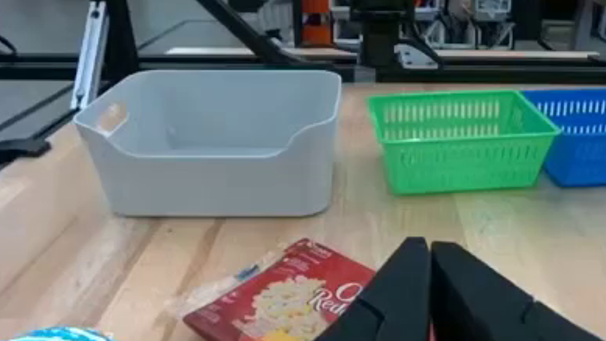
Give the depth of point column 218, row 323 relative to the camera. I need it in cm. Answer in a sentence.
It's roughly 28.6cm from the lens.

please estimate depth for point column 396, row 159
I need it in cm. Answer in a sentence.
Its depth is about 40.2cm.

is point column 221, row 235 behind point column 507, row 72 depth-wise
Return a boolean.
False

